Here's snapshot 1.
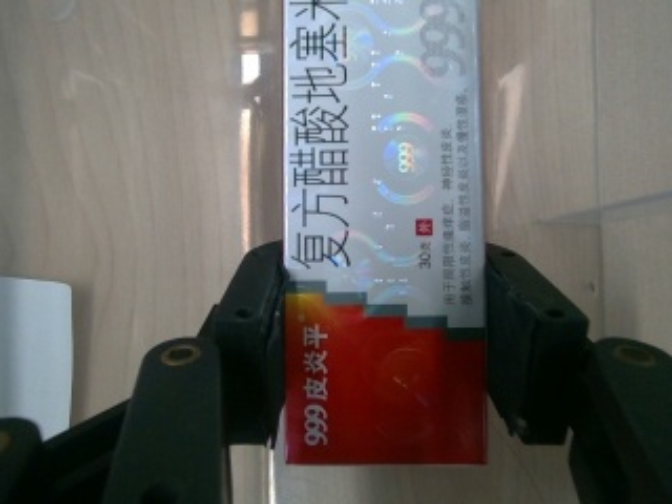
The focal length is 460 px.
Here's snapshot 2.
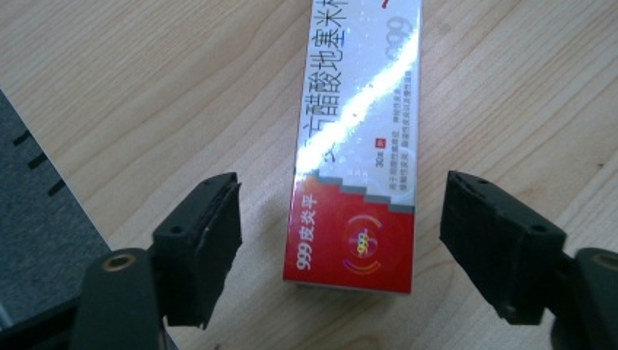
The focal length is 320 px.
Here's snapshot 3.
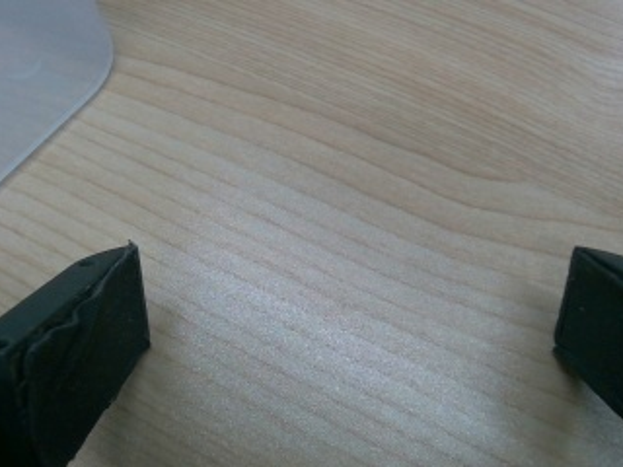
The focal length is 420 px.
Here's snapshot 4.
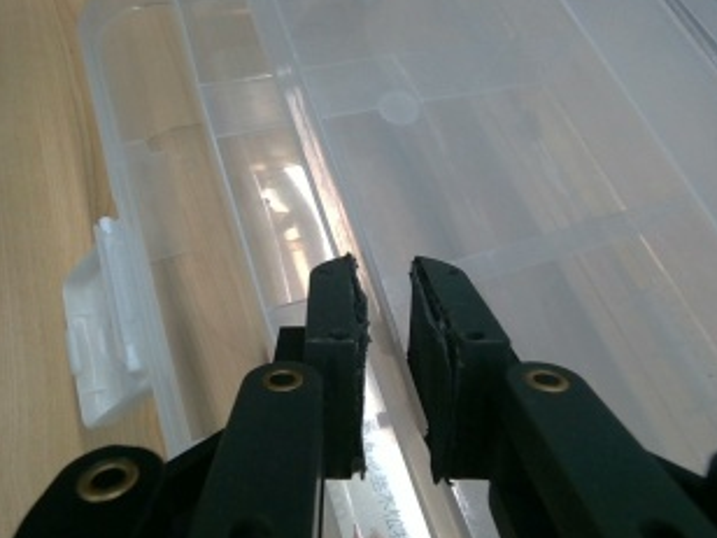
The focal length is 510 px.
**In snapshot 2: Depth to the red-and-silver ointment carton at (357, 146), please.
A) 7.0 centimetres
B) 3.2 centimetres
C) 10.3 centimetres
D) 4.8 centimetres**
C

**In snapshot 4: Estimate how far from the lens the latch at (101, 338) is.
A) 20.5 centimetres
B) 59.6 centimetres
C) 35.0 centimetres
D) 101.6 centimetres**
A

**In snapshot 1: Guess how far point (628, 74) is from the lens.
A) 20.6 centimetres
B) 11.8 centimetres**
B

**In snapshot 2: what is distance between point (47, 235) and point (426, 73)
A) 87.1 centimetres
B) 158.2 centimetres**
A

